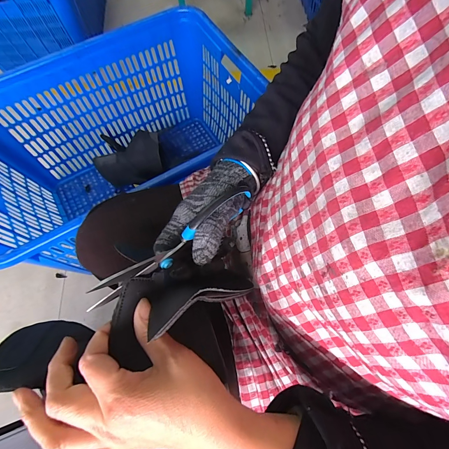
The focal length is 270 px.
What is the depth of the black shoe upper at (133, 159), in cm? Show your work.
Opposite edges: (92, 160), (162, 160)
Actual size ≈ 22.3 cm
Apparent size = 162 - 92 = 70 px
Distance from the camera = focal length · actual size / apparent size = 270 · 22.3 / 70 = 86.0 cm
